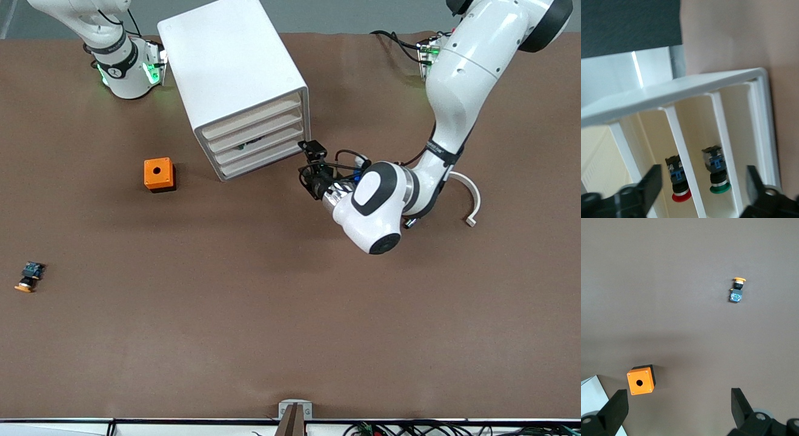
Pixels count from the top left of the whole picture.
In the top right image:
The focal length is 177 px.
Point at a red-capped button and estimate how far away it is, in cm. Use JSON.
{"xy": [680, 182], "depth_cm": 30.6}
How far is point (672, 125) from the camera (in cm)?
22.9
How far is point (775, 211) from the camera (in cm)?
9.4
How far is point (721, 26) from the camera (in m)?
0.369
